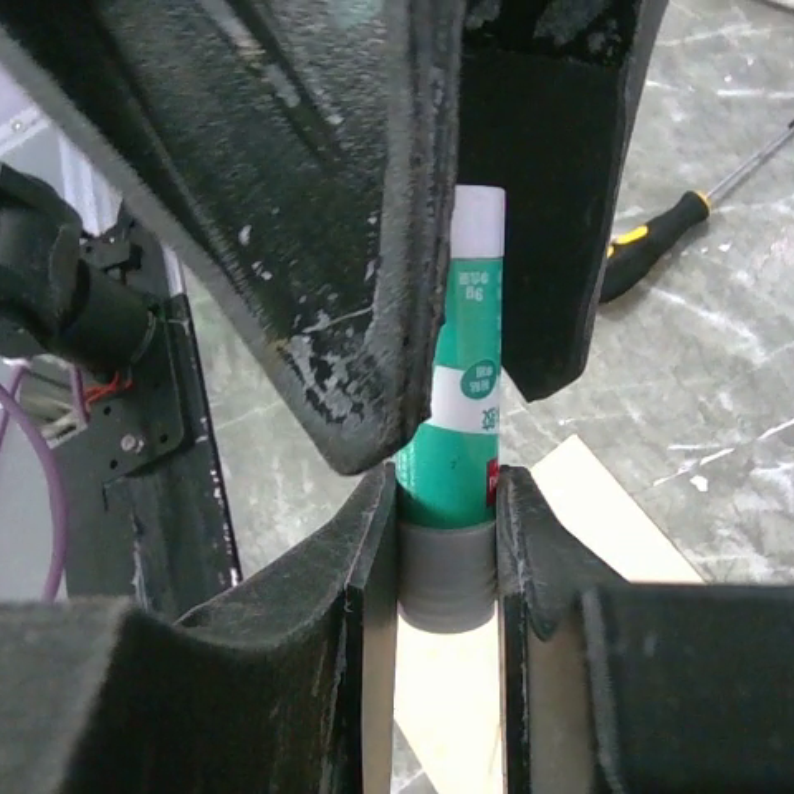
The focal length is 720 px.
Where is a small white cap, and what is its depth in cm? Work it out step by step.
Location: (480, 202)
Edges: (478, 186), (478, 257)
Size in the image = 257 − 186 = 71 px
Real size ≈ 1.2 cm
Distance = focal length × real size / size in the image = 720 × 1.2 / 71 = 12.2 cm
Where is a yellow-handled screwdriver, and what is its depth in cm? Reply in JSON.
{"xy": [636, 248], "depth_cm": 37.5}
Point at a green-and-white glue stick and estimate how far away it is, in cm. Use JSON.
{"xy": [445, 463], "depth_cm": 12.5}
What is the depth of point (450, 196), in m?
0.079
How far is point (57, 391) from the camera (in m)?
0.503
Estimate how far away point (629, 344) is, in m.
0.384
